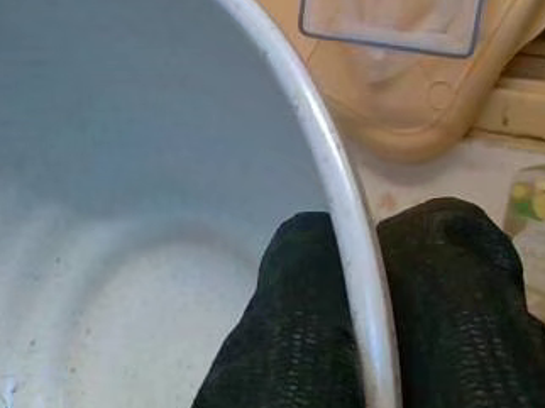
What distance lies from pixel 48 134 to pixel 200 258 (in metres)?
0.05

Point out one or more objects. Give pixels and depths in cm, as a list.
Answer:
- bowl [77, 209]: 16.5 cm

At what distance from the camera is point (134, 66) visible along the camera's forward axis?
0.440 ft

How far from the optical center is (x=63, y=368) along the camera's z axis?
165mm

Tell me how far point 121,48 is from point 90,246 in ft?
0.18

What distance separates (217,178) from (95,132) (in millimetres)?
34

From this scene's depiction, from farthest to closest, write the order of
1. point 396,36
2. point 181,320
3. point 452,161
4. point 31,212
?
point 452,161, point 396,36, point 31,212, point 181,320

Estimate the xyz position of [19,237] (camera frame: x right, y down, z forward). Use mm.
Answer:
(-61, 8, 170)

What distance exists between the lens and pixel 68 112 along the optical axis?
0.15 meters

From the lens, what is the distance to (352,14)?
0.48 metres

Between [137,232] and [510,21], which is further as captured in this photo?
[510,21]

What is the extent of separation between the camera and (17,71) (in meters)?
0.15

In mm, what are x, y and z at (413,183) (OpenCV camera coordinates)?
(115, -16, 550)

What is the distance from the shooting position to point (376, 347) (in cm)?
6.3

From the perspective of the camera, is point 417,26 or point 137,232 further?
point 417,26

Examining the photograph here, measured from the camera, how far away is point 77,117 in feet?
0.50

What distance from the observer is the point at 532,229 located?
1.343 ft

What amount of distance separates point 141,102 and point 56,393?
0.07 metres
